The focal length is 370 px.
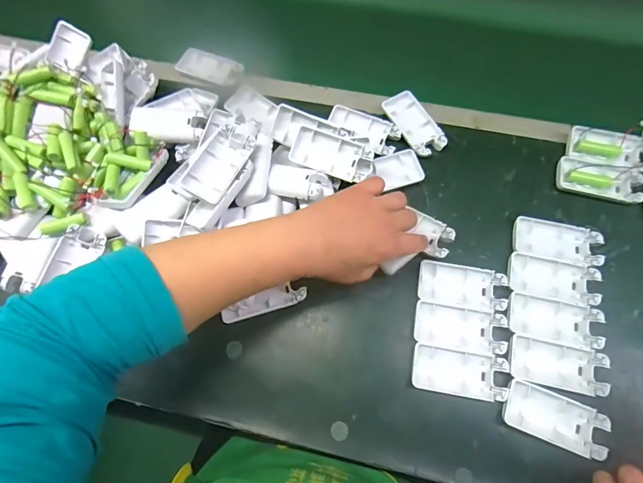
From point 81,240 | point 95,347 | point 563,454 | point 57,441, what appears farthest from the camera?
point 81,240

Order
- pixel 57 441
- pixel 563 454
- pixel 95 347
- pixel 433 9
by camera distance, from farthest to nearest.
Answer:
1. pixel 433 9
2. pixel 563 454
3. pixel 95 347
4. pixel 57 441

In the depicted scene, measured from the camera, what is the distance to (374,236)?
1.110 feet

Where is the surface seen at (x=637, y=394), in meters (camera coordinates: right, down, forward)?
(0.324, 0.157, 0.377)

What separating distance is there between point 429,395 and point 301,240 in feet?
0.69

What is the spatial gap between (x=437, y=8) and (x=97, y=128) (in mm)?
514

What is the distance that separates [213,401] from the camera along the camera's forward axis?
1.297 ft

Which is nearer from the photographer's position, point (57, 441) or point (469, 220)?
point (57, 441)

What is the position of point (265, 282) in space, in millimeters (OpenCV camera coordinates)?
(-48, 35, 315)

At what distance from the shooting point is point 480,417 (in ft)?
1.23

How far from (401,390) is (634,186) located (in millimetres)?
377

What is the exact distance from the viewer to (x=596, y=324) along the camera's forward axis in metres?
0.40

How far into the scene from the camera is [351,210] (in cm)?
34.0

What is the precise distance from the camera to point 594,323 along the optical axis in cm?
39.8

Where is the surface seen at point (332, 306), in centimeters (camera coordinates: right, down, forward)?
(1.3, 7.3, 41.6)

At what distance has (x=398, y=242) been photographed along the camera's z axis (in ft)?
1.16

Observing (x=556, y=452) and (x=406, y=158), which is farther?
(x=406, y=158)

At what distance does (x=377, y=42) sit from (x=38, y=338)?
594 millimetres

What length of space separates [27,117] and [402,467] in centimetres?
58.7

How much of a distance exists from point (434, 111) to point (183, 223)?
354 millimetres

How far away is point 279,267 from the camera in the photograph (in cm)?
31.4

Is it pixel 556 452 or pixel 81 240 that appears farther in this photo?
pixel 81 240

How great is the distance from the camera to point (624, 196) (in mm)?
444
